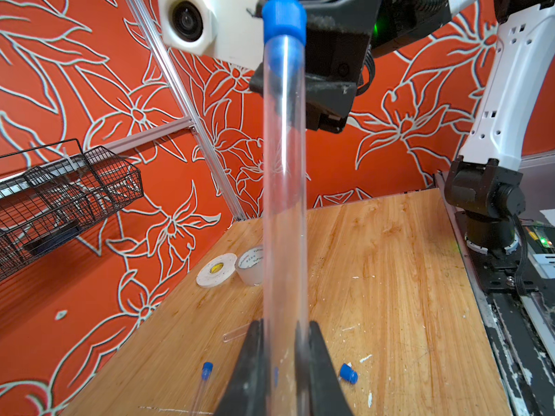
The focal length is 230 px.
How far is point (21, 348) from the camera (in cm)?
44.1
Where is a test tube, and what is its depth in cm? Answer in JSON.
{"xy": [285, 383], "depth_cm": 6.4}
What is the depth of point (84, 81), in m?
0.58
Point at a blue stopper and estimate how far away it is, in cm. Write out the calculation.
Position in the image: (285, 16)
Opposite edges: (263, 22), (306, 22)
Size in pixels = 306 - 263 = 43 px
Physical size ~ 1.5 cm
Depth = focal length * physical size / size in pixels = 230 * 1.5 / 43 = 8.0 cm
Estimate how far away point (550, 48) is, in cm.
29.7
